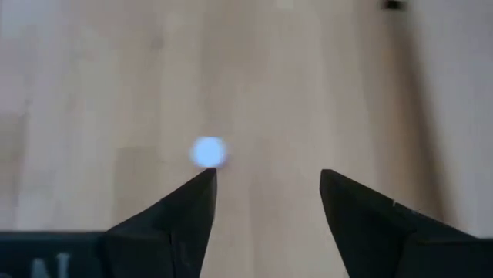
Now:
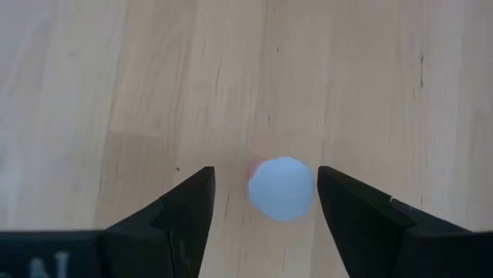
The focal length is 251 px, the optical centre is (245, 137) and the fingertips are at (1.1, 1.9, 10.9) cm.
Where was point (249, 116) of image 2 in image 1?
[199, 127]
